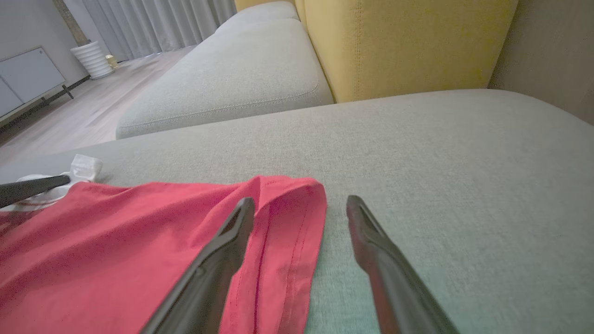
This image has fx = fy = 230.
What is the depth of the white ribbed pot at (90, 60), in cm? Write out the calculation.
True size ~ 27.1 cm
Edges: (83, 65), (103, 54)
Apparent size = sqrt((103 - 83)**2 + (65 - 54)**2) = 23 px
Depth = focal length * true size / apparent size = 230 * 27.1 / 23 = 271.0 cm
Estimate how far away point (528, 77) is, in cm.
39.2
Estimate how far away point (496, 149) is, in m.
0.227
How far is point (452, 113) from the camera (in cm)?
29.2
